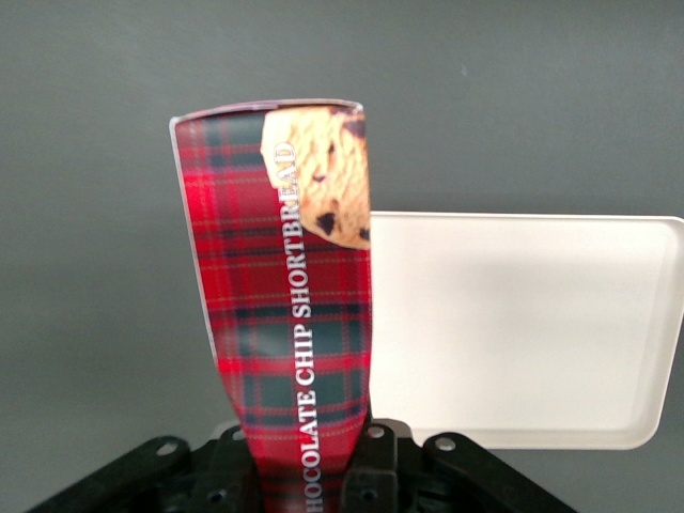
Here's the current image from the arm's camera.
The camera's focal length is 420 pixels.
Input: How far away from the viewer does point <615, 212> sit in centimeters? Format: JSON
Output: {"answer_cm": 41}
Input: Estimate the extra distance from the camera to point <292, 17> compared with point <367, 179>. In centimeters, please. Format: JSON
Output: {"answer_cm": 29}
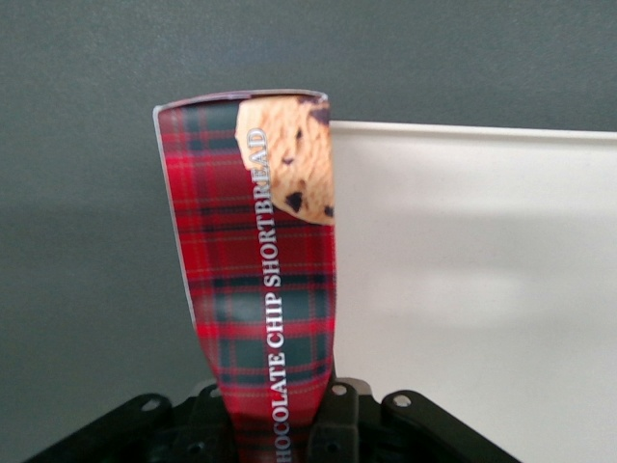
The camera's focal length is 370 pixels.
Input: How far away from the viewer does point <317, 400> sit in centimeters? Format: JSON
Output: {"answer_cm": 10}
